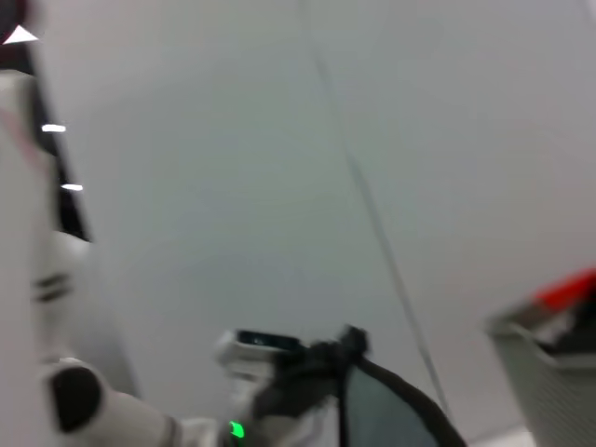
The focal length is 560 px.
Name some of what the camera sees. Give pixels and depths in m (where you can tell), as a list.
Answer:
- towel [386, 420]
- box [549, 373]: 0.505 m

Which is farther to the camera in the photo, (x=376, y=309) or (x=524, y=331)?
(x=376, y=309)

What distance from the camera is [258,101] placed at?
0.806 m

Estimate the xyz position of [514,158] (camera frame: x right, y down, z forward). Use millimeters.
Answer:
(299, -94, 808)

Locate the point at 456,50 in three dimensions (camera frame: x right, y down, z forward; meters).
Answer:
(0.219, -0.251, 0.817)

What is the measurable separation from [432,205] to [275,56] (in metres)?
0.310

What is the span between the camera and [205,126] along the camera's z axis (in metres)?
0.802

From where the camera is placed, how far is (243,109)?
804 mm

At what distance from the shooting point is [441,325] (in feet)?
2.585

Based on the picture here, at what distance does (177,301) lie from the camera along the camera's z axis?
0.782 meters

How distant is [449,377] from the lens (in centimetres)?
78.3

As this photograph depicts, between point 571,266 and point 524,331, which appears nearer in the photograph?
point 524,331

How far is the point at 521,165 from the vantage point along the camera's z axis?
807mm

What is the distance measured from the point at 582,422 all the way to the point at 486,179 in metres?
0.394

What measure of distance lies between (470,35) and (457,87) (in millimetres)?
78

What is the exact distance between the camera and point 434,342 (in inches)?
30.95

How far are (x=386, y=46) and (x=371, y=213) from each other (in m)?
0.243
